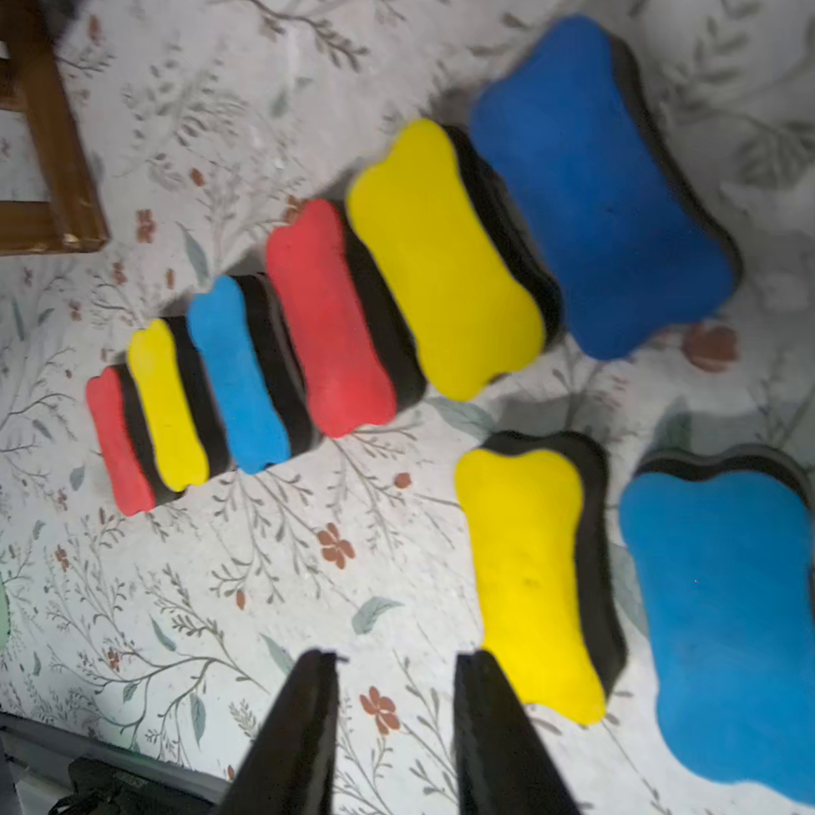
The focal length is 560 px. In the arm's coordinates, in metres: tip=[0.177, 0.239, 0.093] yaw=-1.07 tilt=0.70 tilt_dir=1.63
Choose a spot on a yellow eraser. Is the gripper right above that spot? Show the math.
Yellow eraser: pixel (472, 315)
Spot straight below the gripper: (557, 530)
Offset right in the image ≈ -0.027 m
Offset up in the image ≈ 0.050 m
Image right, in the arm's axes = (cos(yaw), sin(yaw)) = (cos(-1.07), sin(-1.07)) = (0.480, -0.877)
Image up, in the arm's axes = (-sin(yaw), cos(yaw)) = (0.877, 0.480)
Move = offset right × image right + offset up × image up = -0.027 × (0.480, -0.877) + 0.050 × (0.877, 0.480) = (0.031, 0.048) m
New position = tip + move = (0.177, 0.239) + (0.031, 0.048) = (0.208, 0.287) m
Distance to move = √(0.031² + 0.048²) = 0.057 m
Lined up (within 0.02 m)? 0.057 ≥ 0.02, so no
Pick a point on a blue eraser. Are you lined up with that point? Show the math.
Blue eraser: pixel (639, 255)
Spot straight below the gripper: (557, 530)
Offset right in the image ≈ 0.015 m
Offset up in the image ≈ 0.066 m
Image right, in the arm's axes = (cos(yaw), sin(yaw)) = (cos(-1.07), sin(-1.07)) = (0.480, -0.877)
Image up, in the arm's axes = (-sin(yaw), cos(yaw)) = (0.877, 0.480)
Move = offset right × image right + offset up × image up = 0.015 × (0.480, -0.877) + 0.066 × (0.877, 0.480) = (0.065, 0.019) m
New position = tip + move = (0.177, 0.239) + (0.065, 0.019) = (0.242, 0.258) m
Distance to move = √(0.065² + 0.019²) = 0.068 m
Lined up (within 0.02 m)? 0.068 ≥ 0.02, so no
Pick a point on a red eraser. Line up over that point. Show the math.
Red eraser: pixel (344, 377)
Spot straight below the gripper: (557, 530)
Offset right in the image ≈ -0.074 m
Offset up in the image ≈ 0.028 m
Image right, in the arm's axes = (cos(yaw), sin(yaw)) = (cos(-1.07), sin(-1.07)) = (0.480, -0.877)
Image up, in the arm's axes = (-sin(yaw), cos(yaw)) = (0.877, 0.480)
Move = offset right × image right + offset up × image up = -0.074 × (0.480, -0.877) + 0.028 × (0.877, 0.480) = (-0.011, 0.078) m
New position = tip + move = (0.177, 0.239) + (-0.011, 0.078) = (0.166, 0.317) m
Distance to move = √((-0.011)² + 0.078²) = 0.079 m
Already lined up (within 0.02 m)? 0.079 ≥ 0.02, so no
